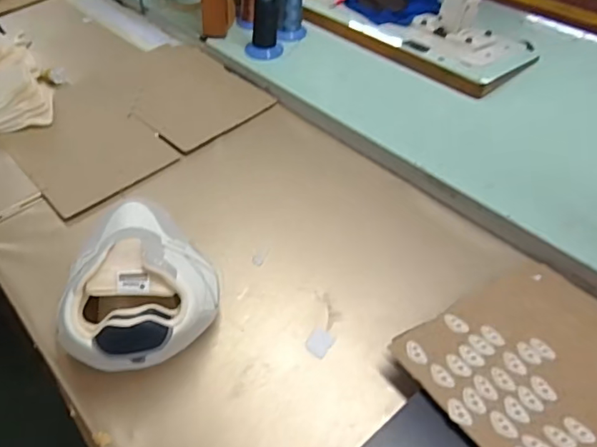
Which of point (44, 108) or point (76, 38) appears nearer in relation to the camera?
point (44, 108)

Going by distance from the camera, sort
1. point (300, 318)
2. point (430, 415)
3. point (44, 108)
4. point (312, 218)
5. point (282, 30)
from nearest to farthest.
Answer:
1. point (430, 415)
2. point (300, 318)
3. point (312, 218)
4. point (44, 108)
5. point (282, 30)

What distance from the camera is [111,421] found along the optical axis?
0.520 m

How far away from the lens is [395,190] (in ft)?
2.490

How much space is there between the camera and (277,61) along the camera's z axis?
3.089 ft

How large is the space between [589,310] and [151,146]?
2.003 feet

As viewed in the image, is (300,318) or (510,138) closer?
(300,318)

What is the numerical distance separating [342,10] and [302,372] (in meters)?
0.714

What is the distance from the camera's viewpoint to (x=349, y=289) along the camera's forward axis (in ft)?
2.137

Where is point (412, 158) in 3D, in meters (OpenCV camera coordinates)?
(0.158, -0.095, 0.794)

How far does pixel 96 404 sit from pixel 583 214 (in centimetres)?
62.0

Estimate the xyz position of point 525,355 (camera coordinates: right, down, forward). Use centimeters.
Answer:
(22.3, 13.2, 58.5)

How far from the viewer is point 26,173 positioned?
74.5 centimetres

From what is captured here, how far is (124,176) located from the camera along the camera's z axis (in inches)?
29.98

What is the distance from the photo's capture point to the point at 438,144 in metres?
0.800

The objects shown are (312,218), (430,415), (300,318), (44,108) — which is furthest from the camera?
(44,108)

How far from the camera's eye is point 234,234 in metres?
0.698

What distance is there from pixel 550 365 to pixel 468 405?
10.6 cm

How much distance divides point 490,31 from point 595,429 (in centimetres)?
70.0

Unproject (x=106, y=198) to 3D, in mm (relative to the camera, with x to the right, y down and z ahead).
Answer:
(-281, -36, 728)

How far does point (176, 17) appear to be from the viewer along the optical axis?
1.047 metres

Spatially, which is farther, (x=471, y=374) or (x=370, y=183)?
(x=370, y=183)

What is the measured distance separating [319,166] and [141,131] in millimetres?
293
